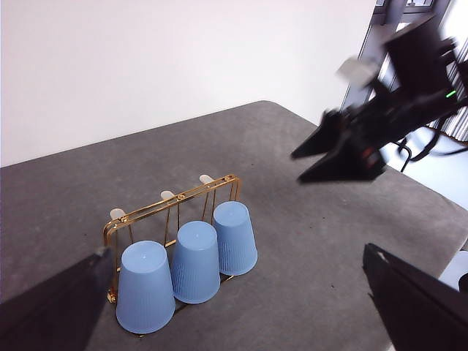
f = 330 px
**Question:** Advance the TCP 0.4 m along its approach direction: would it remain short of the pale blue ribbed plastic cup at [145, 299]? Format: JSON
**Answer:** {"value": false}

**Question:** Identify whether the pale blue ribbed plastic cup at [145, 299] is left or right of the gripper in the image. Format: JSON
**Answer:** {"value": "left"}

